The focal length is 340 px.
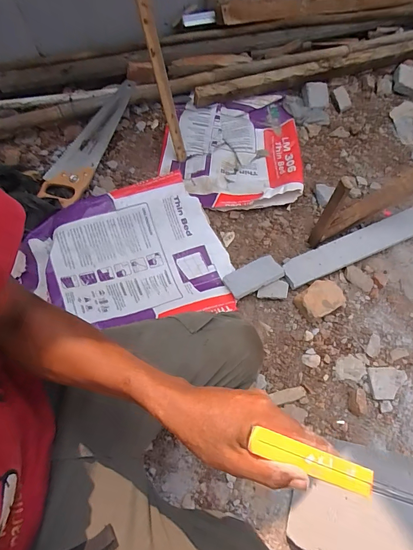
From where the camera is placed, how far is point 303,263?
889mm

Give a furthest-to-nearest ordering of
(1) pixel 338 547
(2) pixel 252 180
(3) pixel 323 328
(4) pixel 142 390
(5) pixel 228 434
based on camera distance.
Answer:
(2) pixel 252 180 > (3) pixel 323 328 > (1) pixel 338 547 > (4) pixel 142 390 > (5) pixel 228 434

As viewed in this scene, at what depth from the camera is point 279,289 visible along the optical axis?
869 mm

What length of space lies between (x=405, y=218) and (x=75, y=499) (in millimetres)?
1008

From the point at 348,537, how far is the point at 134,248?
2.368ft

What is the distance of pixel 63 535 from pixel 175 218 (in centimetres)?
68.8

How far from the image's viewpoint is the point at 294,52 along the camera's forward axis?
113.1 cm

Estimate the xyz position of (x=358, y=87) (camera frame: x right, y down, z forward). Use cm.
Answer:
(51.3, -63.4, 115.0)

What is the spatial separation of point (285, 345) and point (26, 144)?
38.10 inches

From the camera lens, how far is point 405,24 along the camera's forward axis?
3.926ft

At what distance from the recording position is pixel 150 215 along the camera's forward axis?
901mm

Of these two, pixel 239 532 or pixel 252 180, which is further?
pixel 252 180

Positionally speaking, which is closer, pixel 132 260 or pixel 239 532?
pixel 239 532

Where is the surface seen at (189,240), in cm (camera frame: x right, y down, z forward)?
(-4.6, -9.2, 90.9)

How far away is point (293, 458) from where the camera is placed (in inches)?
11.29

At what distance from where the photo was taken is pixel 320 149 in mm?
1079

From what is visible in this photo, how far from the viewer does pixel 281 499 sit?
2.335ft

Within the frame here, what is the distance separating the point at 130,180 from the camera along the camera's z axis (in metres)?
0.998

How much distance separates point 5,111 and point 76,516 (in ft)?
3.714

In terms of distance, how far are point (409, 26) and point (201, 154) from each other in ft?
2.919

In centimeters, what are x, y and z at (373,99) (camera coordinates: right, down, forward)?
(56.5, -59.4, 115.3)

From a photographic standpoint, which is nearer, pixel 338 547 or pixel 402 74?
pixel 338 547

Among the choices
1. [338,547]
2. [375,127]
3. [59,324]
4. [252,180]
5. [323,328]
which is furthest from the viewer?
[375,127]
